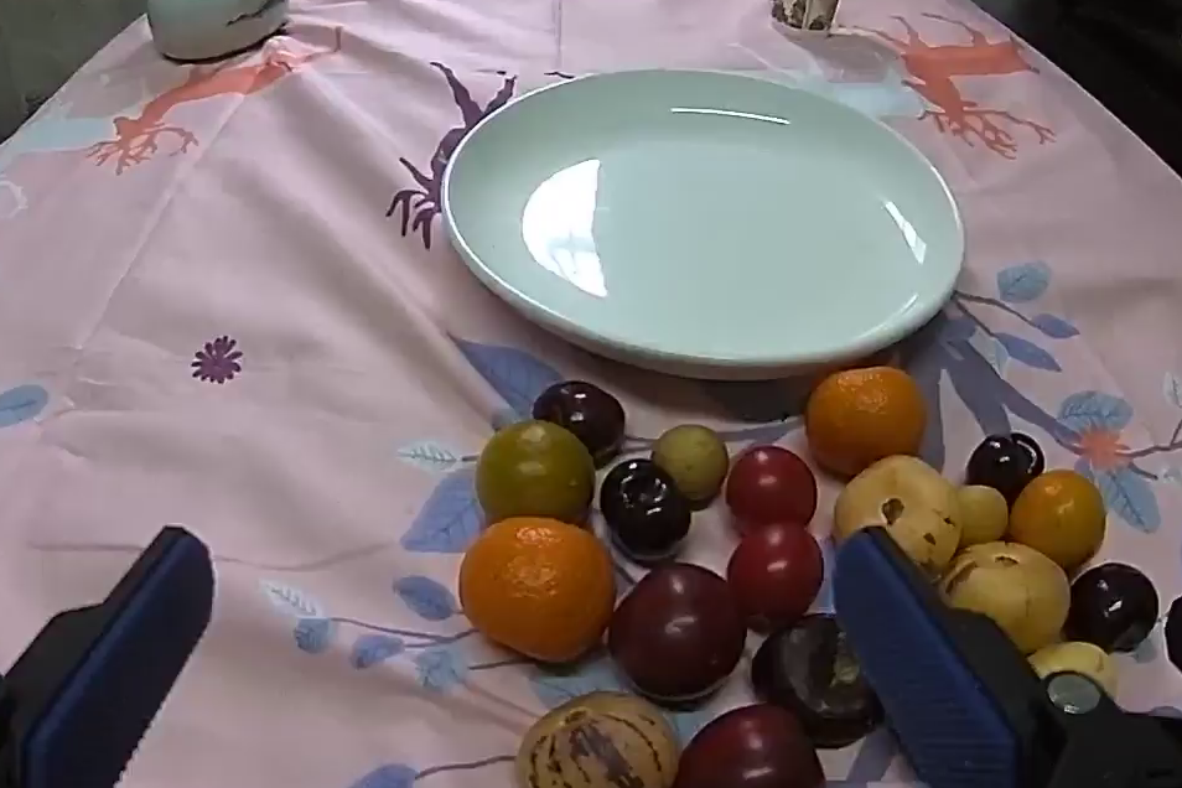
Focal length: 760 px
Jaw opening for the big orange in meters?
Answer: 0.044
